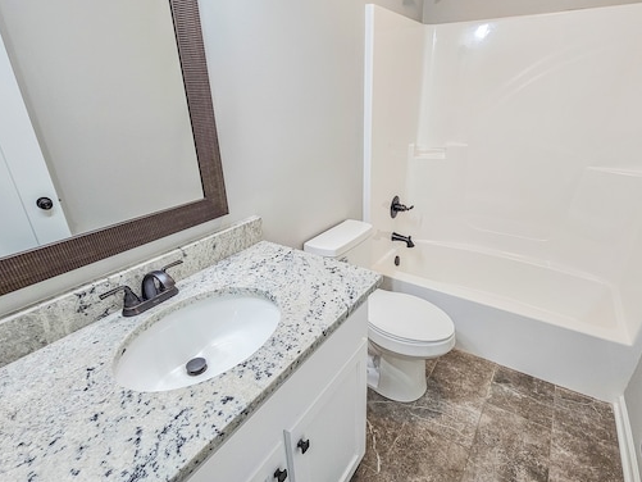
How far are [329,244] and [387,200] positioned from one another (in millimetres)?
752

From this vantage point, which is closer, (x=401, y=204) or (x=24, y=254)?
(x=24, y=254)

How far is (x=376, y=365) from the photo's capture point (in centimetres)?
174

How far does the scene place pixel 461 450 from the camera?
1.40 m

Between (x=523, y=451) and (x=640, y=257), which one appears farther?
(x=640, y=257)

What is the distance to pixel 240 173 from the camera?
3.99ft

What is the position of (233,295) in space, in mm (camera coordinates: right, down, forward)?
(-257, 163, 1020)

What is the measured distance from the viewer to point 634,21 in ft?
5.37

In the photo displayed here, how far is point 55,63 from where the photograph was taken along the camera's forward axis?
780 millimetres

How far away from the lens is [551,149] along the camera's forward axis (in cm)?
200

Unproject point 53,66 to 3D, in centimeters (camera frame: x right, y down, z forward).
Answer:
(-60, -39, 78)

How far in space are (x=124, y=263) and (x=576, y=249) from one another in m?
2.43

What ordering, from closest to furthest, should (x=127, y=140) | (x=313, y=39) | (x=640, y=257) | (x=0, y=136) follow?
1. (x=0, y=136)
2. (x=127, y=140)
3. (x=313, y=39)
4. (x=640, y=257)

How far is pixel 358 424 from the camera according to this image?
3.90ft

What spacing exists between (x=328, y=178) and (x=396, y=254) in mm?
884

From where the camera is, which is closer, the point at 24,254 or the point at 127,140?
the point at 24,254

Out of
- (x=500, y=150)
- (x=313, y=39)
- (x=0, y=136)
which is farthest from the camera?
(x=500, y=150)

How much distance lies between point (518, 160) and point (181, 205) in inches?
80.8

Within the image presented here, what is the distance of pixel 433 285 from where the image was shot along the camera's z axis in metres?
1.90

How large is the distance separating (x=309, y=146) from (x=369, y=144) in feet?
1.60

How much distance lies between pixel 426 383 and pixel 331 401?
956mm

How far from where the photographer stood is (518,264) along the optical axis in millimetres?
2230

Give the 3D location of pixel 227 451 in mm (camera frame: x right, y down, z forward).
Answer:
(-169, 386, 627)
